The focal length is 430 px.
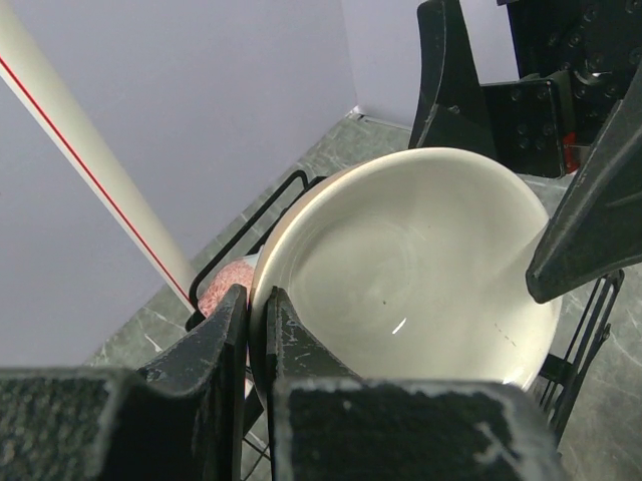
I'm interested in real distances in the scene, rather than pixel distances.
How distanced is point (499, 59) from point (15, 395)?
807mm

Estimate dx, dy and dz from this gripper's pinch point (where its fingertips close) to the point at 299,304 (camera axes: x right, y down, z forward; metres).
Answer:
(0.012, 0.007, 0.023)

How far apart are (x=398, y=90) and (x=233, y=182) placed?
382 millimetres

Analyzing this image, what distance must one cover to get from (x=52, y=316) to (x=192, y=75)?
413 millimetres

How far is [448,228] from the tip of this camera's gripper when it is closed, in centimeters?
7.9

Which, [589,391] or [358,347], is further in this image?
[589,391]

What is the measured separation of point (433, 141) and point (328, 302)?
0.350 feet

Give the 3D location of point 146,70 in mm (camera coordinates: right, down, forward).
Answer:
(-242, -236, 579)

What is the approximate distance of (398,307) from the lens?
190mm

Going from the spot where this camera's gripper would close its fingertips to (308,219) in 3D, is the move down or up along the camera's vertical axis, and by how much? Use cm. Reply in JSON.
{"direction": "up", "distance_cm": 2.5}

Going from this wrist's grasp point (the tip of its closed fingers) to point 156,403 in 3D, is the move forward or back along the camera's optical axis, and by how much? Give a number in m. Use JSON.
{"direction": "back", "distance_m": 0.111}

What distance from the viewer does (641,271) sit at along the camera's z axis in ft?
1.920

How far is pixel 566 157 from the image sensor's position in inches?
8.69

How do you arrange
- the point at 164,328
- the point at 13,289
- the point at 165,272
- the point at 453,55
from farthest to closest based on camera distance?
the point at 164,328, the point at 13,289, the point at 165,272, the point at 453,55

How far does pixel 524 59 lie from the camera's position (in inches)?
8.67

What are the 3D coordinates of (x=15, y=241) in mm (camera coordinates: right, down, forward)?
(-396, 1, 522)

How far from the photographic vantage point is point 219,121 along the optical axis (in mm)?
704

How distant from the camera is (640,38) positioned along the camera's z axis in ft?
0.574

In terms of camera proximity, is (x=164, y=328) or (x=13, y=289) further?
(x=164, y=328)

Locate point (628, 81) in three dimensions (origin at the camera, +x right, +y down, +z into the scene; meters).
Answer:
(0.124, -0.064, 0.187)

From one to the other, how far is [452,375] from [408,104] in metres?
0.794

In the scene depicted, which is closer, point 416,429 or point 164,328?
point 416,429

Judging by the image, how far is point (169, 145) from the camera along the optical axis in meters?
0.648

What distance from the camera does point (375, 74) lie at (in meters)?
0.887

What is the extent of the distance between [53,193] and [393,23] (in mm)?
630

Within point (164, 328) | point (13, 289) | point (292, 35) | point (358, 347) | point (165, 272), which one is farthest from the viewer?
point (292, 35)

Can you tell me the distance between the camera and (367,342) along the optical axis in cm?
18.7
